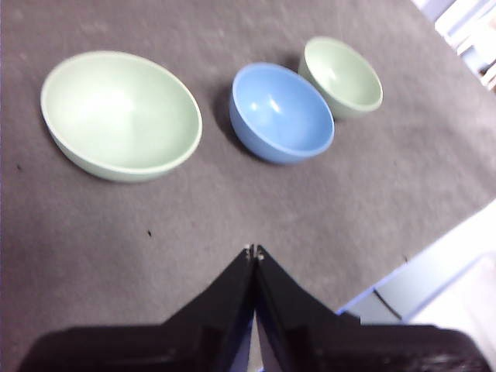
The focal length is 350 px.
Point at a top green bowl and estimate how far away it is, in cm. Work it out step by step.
Pixel: (343, 77)
Endpoints: (311, 40), (368, 111)
Size in pixels = √((368 − 311)² + (111 − 40)²) = 91 px
Physical size ≈ 14.0 cm
Depth = focal length × physical size ÷ size in pixels = 350 × 14.0 ÷ 91 = 53.8 cm
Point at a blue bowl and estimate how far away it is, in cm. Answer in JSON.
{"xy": [281, 118], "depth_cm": 47.4}
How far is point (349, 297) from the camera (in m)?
0.391
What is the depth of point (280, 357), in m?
0.080
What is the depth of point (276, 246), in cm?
38.2
